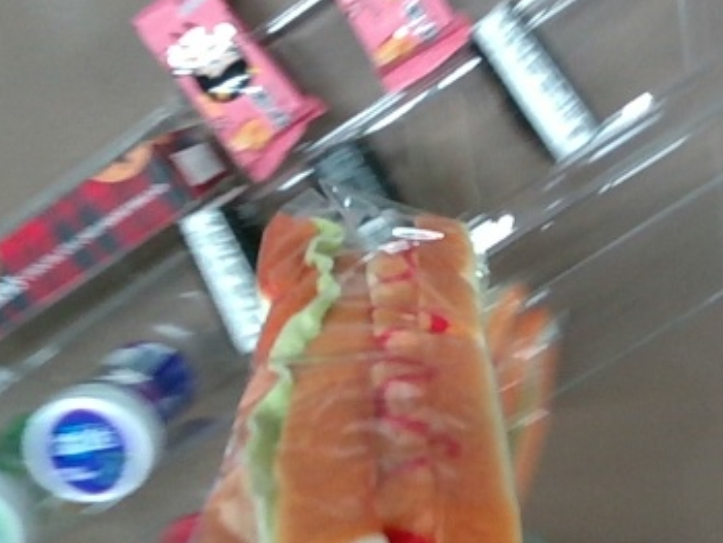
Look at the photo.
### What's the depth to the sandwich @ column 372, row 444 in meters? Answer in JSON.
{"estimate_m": 0.111}

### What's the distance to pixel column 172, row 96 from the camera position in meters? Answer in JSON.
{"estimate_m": 0.514}

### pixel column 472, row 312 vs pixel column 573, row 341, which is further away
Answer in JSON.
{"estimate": "pixel column 573, row 341"}

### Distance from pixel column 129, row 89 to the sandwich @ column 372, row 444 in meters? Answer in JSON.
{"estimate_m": 0.455}

